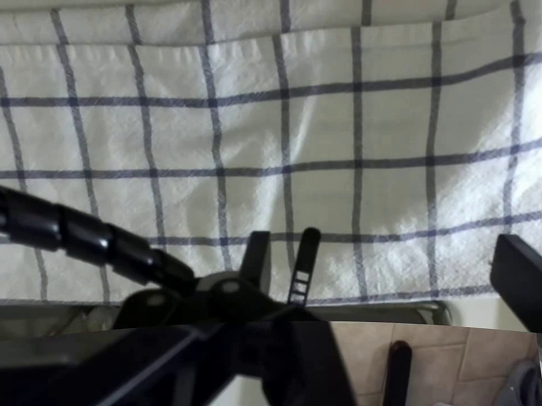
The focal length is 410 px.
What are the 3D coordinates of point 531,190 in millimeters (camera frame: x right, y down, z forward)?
(127, -6, 193)

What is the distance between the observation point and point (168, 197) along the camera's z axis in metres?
0.232

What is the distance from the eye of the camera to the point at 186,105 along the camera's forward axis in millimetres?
216

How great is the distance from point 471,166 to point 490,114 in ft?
0.080

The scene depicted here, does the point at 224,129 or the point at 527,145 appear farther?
the point at 224,129

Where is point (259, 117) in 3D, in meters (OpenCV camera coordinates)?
(-0.006, -0.044, 0.212)

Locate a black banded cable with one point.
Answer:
(86, 237)

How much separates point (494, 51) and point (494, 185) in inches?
2.42

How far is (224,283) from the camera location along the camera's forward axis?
116 millimetres

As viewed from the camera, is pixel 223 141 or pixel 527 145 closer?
pixel 527 145

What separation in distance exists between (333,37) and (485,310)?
16.9cm

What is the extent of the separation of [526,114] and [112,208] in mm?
215

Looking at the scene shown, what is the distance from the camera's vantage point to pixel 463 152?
186mm

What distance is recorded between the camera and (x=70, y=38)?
21.3 centimetres

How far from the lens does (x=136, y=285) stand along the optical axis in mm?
246

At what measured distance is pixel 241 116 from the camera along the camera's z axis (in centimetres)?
21.4

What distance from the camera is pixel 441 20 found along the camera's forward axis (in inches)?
7.27
